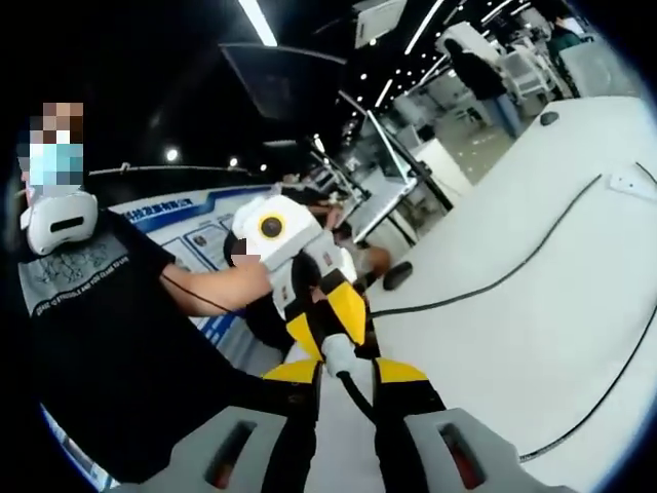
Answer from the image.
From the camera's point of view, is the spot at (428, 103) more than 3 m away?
Yes
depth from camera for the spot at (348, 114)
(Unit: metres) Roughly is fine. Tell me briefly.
4.3 m from the camera.
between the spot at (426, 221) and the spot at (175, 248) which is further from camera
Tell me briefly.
The spot at (426, 221) is farther.
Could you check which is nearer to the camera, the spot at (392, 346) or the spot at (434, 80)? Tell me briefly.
That would be the spot at (392, 346).
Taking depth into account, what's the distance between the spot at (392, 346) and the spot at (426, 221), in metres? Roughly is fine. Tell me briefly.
Approximately 2.2 m.
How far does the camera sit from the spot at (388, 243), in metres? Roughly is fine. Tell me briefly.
I'd estimate 1.9 m.
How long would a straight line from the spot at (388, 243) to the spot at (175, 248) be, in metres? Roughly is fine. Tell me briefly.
My estimate is 1.8 m.
